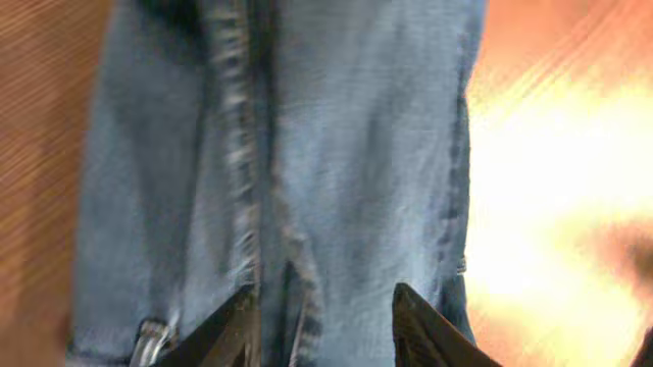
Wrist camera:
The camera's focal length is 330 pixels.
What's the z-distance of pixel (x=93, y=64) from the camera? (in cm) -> ~18.8 cm.
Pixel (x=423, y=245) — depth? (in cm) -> ~20.5 cm.
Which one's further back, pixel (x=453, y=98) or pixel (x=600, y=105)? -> Pixel (x=600, y=105).
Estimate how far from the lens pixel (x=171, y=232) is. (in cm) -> ~17.1 cm.
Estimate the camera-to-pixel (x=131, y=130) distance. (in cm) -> ~16.9 cm.
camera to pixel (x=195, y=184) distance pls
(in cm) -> ~17.0 cm.
